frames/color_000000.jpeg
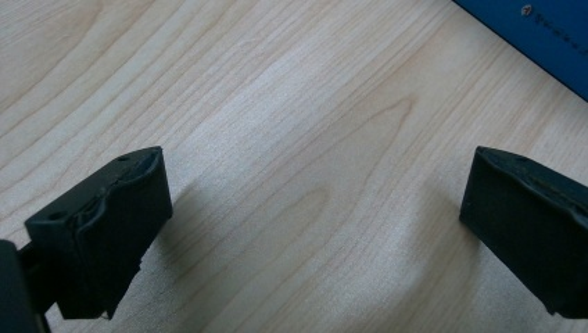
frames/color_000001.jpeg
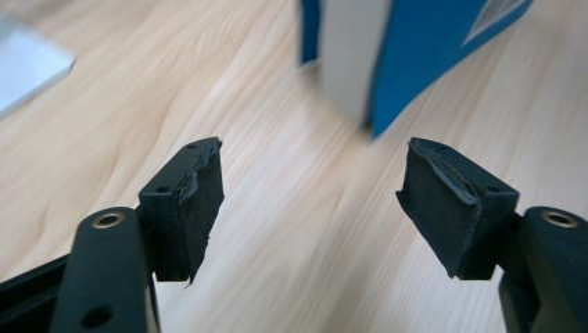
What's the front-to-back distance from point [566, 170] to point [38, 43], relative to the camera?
9.7 centimetres.

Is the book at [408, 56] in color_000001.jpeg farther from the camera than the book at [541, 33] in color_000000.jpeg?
Yes.

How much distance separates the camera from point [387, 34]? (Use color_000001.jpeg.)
12.6 centimetres.

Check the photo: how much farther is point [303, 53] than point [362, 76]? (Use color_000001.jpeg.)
4.8 centimetres.

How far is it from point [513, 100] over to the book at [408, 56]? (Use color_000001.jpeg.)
8.7 centimetres.

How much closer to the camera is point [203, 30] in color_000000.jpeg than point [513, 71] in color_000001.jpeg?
6.8 centimetres.

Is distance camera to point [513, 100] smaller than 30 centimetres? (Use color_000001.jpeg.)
Yes.

